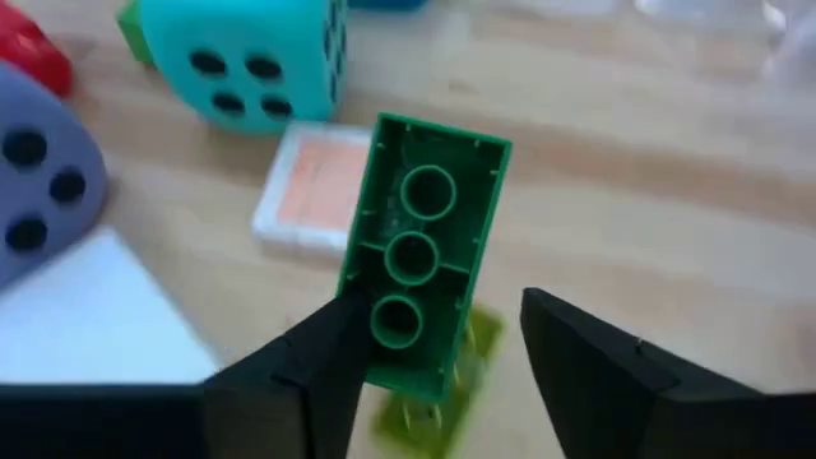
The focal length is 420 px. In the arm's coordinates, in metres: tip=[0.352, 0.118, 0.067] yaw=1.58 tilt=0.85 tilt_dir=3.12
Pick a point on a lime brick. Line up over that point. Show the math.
Lime brick: at (434, 415)
Going straight down, the gripper lands at: (450, 302)
Error right in the image ≈ 0.000 m
Error up in the image ≈ -0.023 m
Image right, in the arm's axes = (cos(yaw), sin(yaw)) = (cos(1.58), sin(1.58)) = (-0.009, 1.000)
Image up, in the arm's axes = (-sin(yaw), cos(yaw)) = (-1.000, -0.009)
Move = error right · image right + error up · image up = 0.000 · (-0.009, 1.000) + (-0.023) · (-1.000, -0.009) = (0.023, 0.000) m
Goal = tip + move = (0.352, 0.118) + (0.023, 0.000) = (0.375, 0.118) m
Distance to move = √(0.023² + 0.000²) = 0.023 m
Lined up before moving (within 0.02 m)? 0.023 ≥ 0.02, so no
